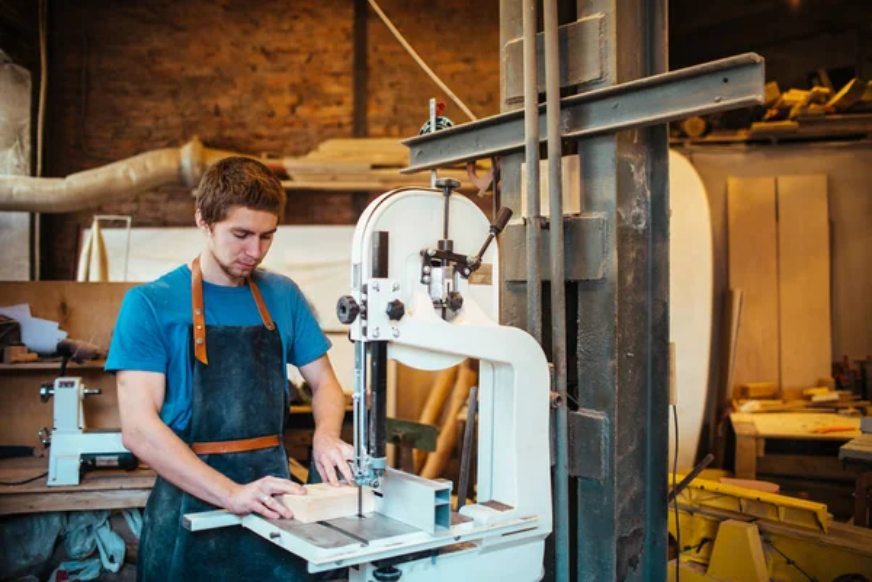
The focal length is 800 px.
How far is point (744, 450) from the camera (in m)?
3.908
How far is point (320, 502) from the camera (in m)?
1.593
